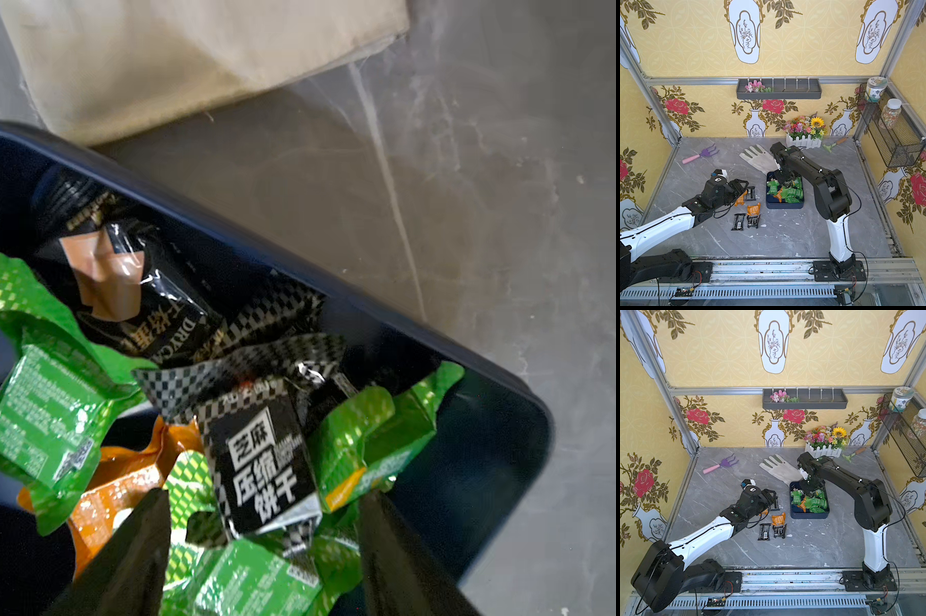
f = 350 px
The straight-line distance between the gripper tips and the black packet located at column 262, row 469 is two centimetres.
